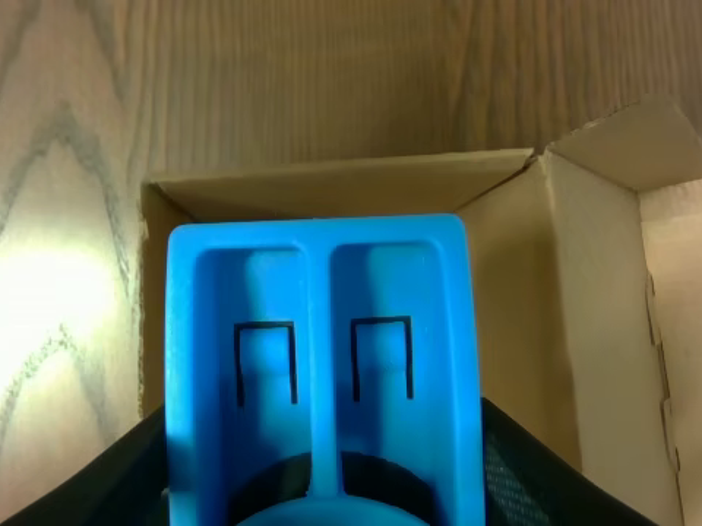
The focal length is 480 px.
The range from the camera to the point at column 138, row 136 is 25.2cm.
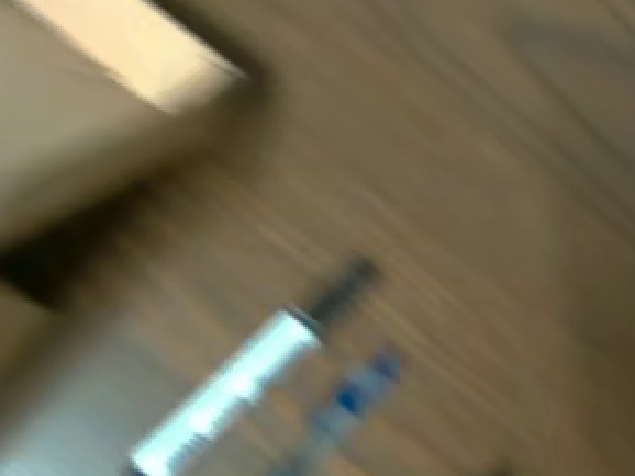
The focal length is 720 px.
The range from the camera to the point at column 495, row 82 is 37.0cm.
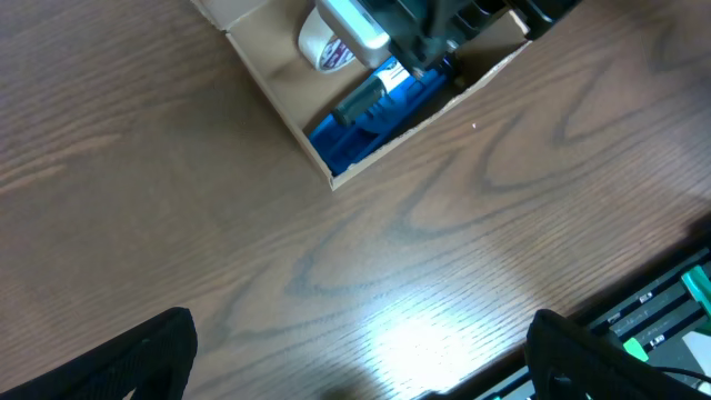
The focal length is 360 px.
The range from the camera to the point at column 364, row 187 is 36.1cm.
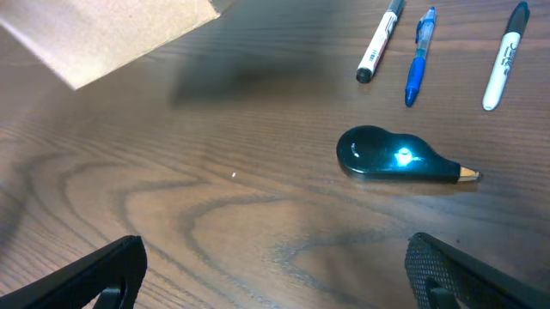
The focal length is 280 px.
The range from the camera to the point at column 357, row 234 is 20.0cm.
